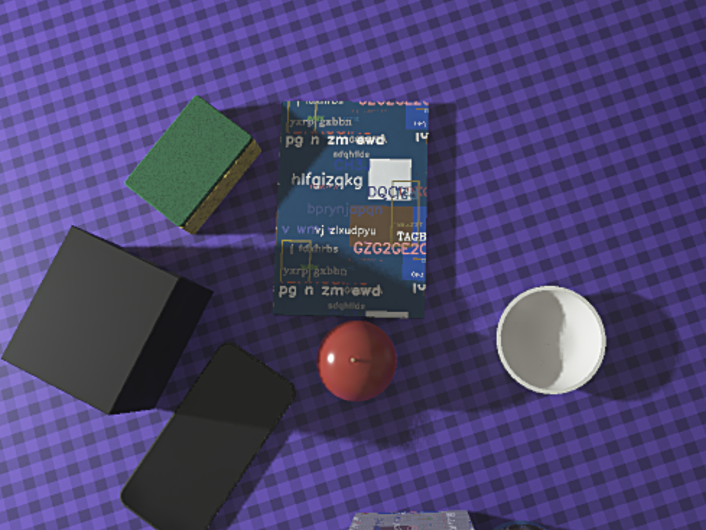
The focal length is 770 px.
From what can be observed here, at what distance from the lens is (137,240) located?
0.64 meters

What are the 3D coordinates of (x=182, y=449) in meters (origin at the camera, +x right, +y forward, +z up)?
(-0.134, 0.607, -0.145)

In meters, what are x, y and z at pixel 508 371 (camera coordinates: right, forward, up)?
(0.118, 0.580, -0.081)

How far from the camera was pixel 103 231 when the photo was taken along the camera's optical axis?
64.5 centimetres

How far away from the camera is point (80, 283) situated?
1.782 ft

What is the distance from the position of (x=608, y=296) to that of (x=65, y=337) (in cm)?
40.9

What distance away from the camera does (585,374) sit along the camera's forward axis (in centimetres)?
57.8

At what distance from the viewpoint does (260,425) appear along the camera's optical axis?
0.60 meters

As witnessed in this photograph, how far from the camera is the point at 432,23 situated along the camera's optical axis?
64.8cm

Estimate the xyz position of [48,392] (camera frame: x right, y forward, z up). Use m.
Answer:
(-0.248, 0.630, -0.103)

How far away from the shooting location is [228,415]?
1.993 feet

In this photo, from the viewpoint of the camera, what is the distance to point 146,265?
54.1 centimetres

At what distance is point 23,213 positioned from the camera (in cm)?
65.3
